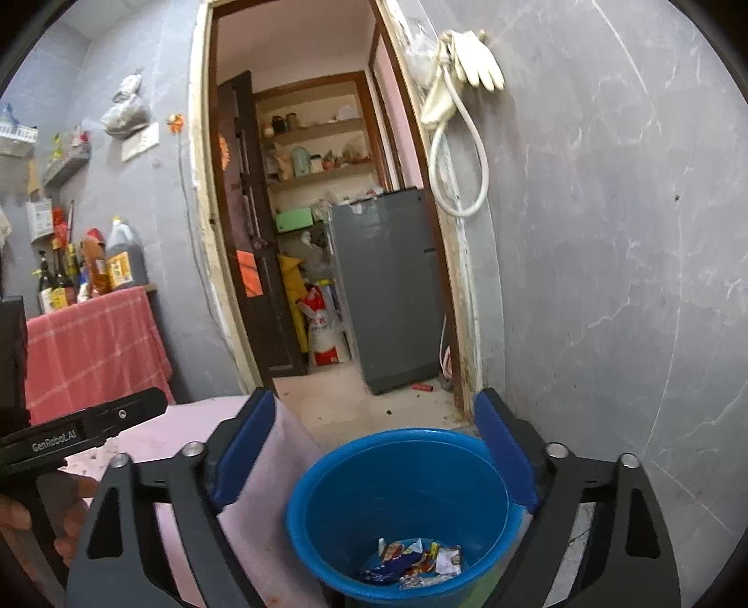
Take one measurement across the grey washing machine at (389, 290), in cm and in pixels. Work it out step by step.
Real size ≈ 82.3 cm
Opposite edges: (372, 199), (408, 382)
Apparent size = √((408 − 372)² + (382 − 199)²) = 187 px
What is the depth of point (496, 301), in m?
0.840
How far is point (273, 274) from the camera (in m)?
1.543
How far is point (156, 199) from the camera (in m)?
0.664
